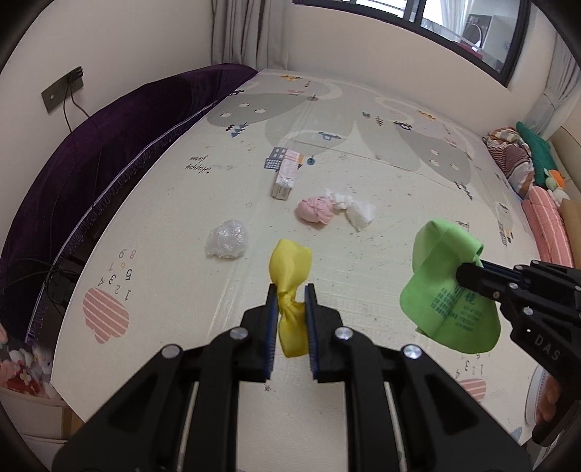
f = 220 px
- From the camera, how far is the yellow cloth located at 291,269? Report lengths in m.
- 0.117 metres.
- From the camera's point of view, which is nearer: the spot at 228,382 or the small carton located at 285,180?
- The spot at 228,382.
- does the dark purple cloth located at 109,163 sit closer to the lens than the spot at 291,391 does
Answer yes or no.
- No.
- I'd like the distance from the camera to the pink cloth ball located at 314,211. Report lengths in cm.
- 44.3 centimetres.
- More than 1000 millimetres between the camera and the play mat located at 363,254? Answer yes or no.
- No.
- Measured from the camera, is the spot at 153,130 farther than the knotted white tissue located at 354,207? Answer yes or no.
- Yes.
